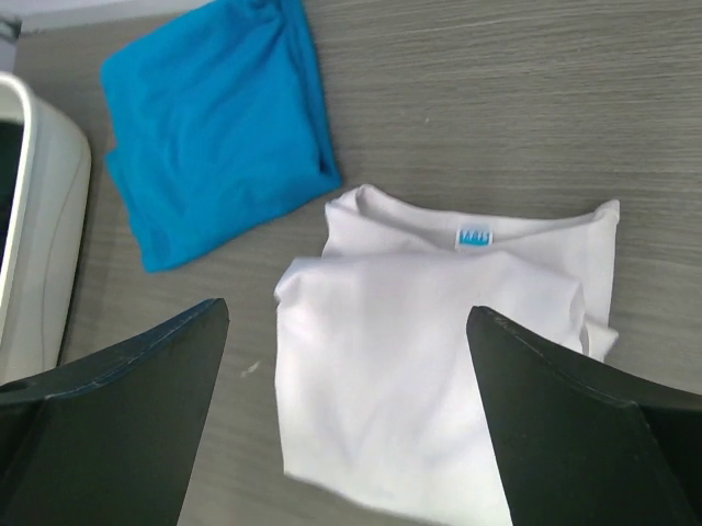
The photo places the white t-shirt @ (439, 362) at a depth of 27 centimeters.
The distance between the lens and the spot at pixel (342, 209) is 31 centimeters.
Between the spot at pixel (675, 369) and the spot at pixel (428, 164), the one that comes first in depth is the spot at pixel (675, 369).
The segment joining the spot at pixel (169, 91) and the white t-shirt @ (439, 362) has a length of 32 centimeters.
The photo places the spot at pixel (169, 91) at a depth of 37 centimeters.
